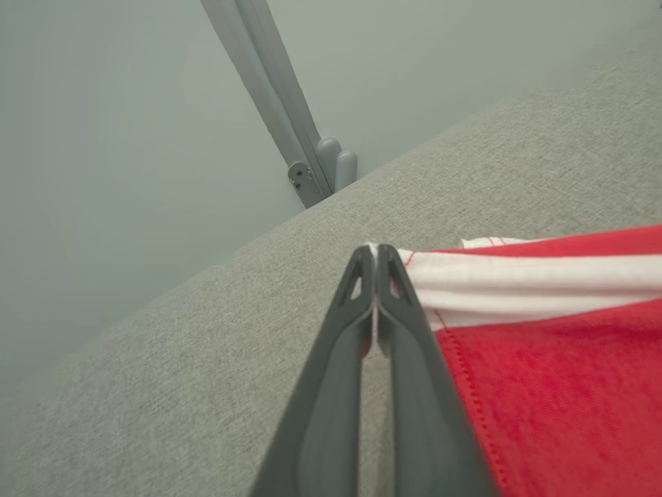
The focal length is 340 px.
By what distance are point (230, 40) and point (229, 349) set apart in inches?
14.77

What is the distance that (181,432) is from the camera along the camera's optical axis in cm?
15.6

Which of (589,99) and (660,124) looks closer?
(660,124)

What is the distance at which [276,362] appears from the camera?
6.47 inches

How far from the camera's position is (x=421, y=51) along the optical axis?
1.624ft

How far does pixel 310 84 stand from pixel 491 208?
0.373 metres

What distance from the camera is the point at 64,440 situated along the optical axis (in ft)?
0.578

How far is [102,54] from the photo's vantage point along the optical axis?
36.0cm

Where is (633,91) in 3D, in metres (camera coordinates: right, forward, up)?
(0.230, 0.223, 0.120)

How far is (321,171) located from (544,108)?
0.359 m

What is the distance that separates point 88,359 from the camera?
0.712 ft

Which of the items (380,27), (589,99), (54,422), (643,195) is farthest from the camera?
(380,27)

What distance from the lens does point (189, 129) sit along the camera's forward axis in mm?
437

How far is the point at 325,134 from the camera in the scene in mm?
529

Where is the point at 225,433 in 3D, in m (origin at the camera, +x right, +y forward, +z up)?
(-0.045, 0.148, -0.079)

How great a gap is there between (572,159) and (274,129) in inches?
15.21

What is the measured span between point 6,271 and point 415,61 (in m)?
0.633

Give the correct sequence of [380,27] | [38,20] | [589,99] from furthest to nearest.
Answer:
[380,27] → [38,20] → [589,99]

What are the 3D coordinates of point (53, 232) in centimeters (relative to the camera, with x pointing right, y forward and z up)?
(-34.9, 44.4, 2.1)

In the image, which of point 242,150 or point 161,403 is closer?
point 161,403

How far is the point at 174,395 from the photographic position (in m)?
0.172

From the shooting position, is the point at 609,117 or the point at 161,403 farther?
the point at 609,117

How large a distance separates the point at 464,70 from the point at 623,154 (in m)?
0.439
